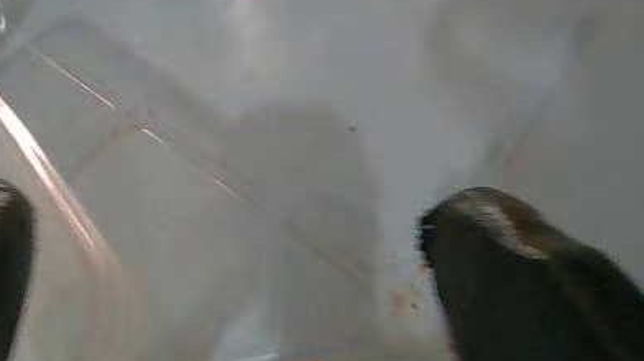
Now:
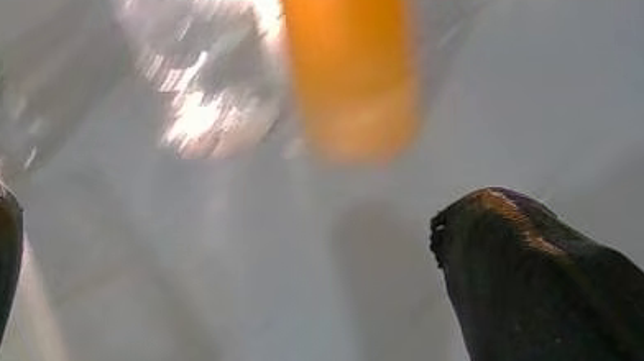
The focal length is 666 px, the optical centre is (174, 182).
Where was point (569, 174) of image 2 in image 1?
out of view
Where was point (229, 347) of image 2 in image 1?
[311, 170]
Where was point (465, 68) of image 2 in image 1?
out of view
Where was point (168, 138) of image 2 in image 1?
out of view
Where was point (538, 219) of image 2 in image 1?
on the gripper
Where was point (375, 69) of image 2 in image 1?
out of view
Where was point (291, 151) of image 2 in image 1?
out of view
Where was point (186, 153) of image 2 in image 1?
out of view
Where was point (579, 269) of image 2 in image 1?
on the gripper
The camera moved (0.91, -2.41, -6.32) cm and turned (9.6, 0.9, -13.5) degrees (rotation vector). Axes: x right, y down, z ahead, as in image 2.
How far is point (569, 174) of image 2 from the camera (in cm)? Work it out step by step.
Match in image 1: out of view, so can't triangulate
Depth by eye ≈ 24.3 cm
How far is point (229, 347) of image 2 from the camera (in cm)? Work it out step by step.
Match in image 1: (311, 170)
Lens distortion: small
Corrected for the turn = (311, 170) rotated by (-9.6, -0.9, 13.5) degrees = (288, 313)
Disparity in x = 288 − 229 = 59 px
Pixels from centre = 288 − 174 = 114 px
Depth = (focal length × move right − pixels from centre × move ahead) ÷ disparity = (666 × 0.91 − 114 × (-6.32)) ÷ 59 = (606.06 − (-720.48)) ÷ 59 = 1326.54 ÷ 59 = 22.5 cm
